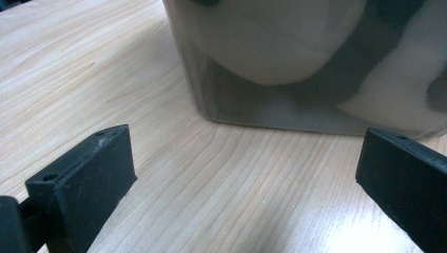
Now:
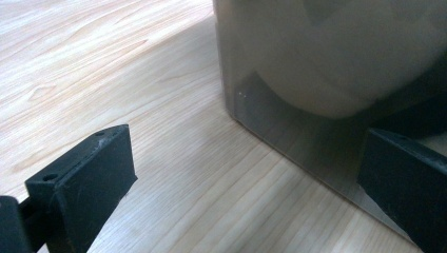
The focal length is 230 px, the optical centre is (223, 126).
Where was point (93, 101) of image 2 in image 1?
[39, 130]
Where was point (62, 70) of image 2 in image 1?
[6, 103]
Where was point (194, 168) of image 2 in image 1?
[142, 181]
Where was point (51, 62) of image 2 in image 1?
out of view
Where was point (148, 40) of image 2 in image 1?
[95, 63]
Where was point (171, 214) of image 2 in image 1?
[119, 231]
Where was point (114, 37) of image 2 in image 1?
[61, 64]
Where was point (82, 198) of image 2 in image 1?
on the gripper
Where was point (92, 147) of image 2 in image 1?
on the gripper
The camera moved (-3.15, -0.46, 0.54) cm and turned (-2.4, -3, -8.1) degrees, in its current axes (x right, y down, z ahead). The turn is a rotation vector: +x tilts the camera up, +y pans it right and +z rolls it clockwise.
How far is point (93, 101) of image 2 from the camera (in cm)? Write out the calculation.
In image 1: (39, 130)
Lens distortion: small
With the camera's turn undone = (39, 130) rotated by (2.4, 3, 8.1) degrees = (59, 96)
Disparity in x = 59 - 93 = -34 px
Pixels from centre = 59 - 223 = -164 px
Depth = (focal length · move right - pixels from centre · move ahead) / disparity = (230 · (-3.15) - (-164) · 0.54) / (-34) = (-724.5 - (-88.56)) / (-34) = -635.94 / (-34) = 18.7 cm
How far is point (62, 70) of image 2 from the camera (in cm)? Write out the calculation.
In image 1: (6, 103)
Lens distortion: small
With the camera's turn undone = (6, 103) rotated by (2.4, 3, 8.1) degrees = (32, 66)
Disparity in x = 32 - 62 = -30 px
Pixels from centre = 32 - 223 = -191 px
Depth = (focal length · move right - pixels from centre · move ahead) / disparity = (230 · (-3.15) - (-191) · 0.54) / (-30) = (-724.5 - (-103.14)) / (-30) = -621.36 / (-30) = 20.7 cm
